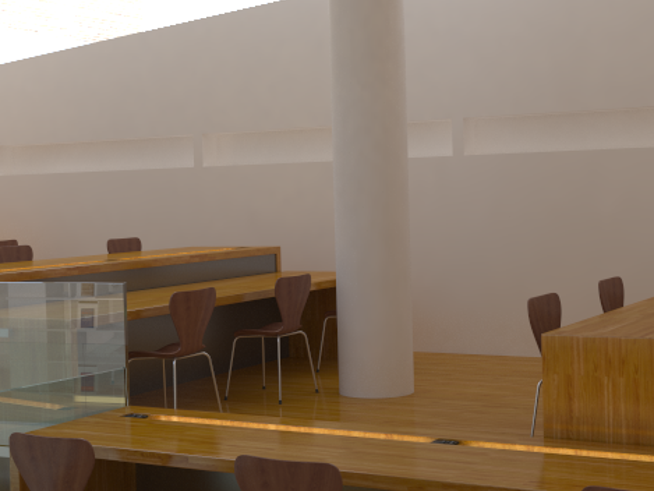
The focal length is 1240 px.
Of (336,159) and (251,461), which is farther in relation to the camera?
(336,159)

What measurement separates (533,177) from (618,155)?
591mm

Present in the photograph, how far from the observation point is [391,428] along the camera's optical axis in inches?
189

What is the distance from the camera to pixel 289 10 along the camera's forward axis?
921 cm

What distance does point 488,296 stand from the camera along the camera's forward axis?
856 cm

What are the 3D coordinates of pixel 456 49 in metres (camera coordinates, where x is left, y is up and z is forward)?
(-0.90, 1.36, 8.58)

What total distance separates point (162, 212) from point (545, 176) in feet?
10.5

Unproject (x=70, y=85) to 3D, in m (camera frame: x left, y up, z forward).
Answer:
(2.15, 1.34, 10.27)

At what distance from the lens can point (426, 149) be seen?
8968 mm

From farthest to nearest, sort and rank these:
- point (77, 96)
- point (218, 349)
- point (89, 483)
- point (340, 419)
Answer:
1. point (77, 96)
2. point (218, 349)
3. point (340, 419)
4. point (89, 483)

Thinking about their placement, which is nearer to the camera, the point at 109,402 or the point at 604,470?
the point at 604,470

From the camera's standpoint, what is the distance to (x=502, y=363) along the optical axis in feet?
26.7

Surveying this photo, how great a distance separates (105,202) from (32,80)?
51.2 inches

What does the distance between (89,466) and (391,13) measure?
3507 mm

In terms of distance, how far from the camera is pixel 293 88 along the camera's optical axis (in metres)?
9.23

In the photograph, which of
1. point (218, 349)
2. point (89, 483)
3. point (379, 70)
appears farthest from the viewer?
point (218, 349)

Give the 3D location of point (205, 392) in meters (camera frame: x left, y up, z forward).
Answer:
(0.71, -0.86, 7.24)

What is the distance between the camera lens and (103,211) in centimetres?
1017

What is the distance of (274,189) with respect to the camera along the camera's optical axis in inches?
368

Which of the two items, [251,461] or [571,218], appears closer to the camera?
[251,461]

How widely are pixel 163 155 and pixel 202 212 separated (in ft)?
2.43

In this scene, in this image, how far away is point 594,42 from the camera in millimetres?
8107

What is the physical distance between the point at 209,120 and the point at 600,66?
310 cm
